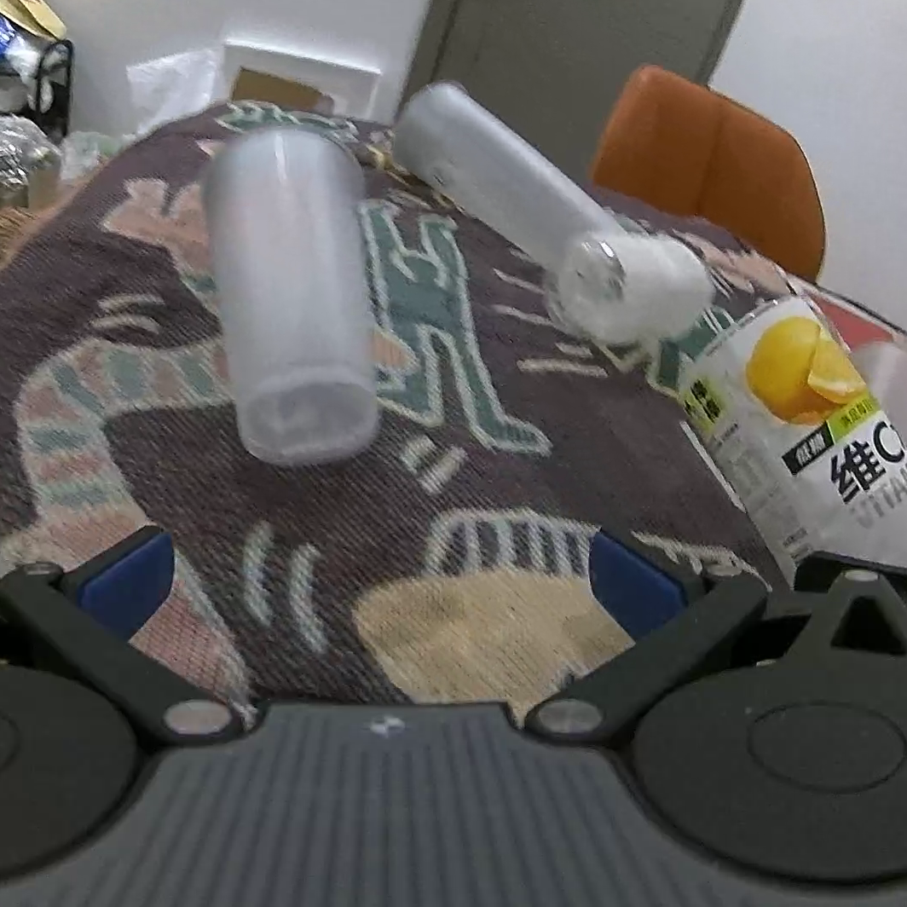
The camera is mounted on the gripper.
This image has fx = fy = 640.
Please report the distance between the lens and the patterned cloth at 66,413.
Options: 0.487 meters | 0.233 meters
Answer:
0.233 meters
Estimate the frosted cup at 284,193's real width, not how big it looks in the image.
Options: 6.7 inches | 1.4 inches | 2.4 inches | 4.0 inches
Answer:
2.4 inches
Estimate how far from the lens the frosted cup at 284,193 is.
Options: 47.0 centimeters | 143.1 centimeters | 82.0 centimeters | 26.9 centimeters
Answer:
26.9 centimeters
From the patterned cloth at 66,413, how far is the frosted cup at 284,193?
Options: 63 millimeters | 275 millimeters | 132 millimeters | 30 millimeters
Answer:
132 millimeters
